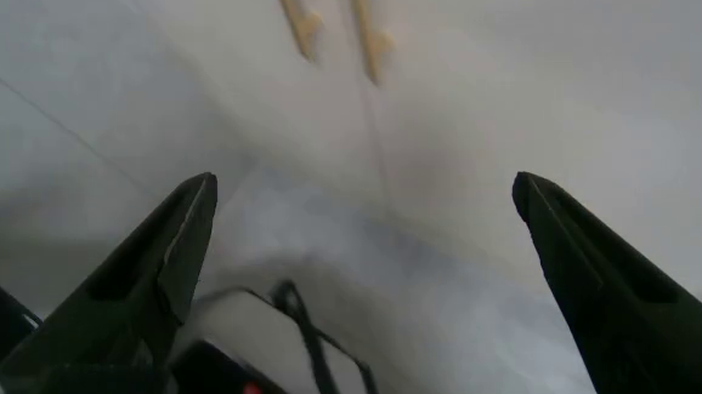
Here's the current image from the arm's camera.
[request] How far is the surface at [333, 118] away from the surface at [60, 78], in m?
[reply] They're about 0.442 metres apart.
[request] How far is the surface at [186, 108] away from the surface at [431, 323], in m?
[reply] They're about 0.678 metres apart.
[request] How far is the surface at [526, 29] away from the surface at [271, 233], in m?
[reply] They're about 0.761 metres apart.
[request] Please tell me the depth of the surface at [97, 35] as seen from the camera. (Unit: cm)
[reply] Close to 62.5 centimetres.
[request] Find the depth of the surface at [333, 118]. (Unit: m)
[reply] The depth is 0.613 metres.
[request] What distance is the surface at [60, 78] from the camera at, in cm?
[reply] It's about 61.1 centimetres away.
